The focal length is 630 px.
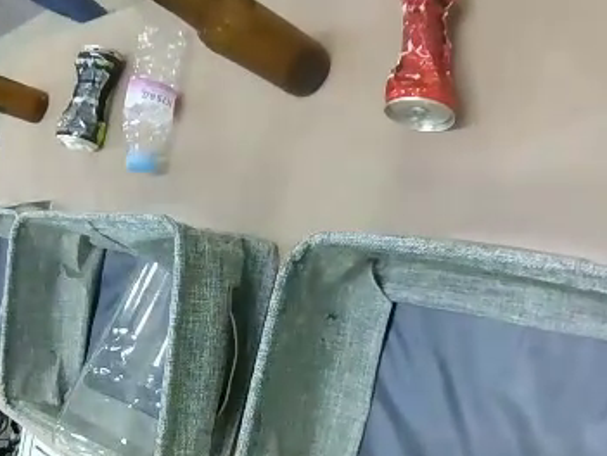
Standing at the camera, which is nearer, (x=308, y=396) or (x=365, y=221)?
(x=308, y=396)

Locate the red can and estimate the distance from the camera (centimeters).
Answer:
(421,47), 43.9 centimeters

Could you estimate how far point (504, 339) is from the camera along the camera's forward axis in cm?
38.5

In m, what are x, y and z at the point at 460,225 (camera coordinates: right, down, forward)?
(0.112, -0.004, 0.435)

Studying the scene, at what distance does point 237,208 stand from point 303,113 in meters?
0.11

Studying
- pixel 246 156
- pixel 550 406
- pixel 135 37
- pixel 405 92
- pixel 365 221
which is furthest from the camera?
pixel 135 37

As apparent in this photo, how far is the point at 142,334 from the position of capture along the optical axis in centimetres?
61.5

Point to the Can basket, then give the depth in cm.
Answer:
[287,403], 42.1 cm

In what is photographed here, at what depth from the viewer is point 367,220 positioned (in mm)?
488

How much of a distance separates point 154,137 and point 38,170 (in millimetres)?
315

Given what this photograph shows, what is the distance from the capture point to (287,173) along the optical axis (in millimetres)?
552

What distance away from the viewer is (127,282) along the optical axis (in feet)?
2.15

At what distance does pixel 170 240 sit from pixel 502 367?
0.916 feet

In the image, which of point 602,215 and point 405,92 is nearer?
point 602,215

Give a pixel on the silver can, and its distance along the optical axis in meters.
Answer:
[85,94], 0.747 meters

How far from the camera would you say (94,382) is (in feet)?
2.10

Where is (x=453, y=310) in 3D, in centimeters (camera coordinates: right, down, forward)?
(10.3, 5.3, 41.2)

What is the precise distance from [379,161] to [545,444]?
24.8cm

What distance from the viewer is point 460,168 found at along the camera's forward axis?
1.464ft

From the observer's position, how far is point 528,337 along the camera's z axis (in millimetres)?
375
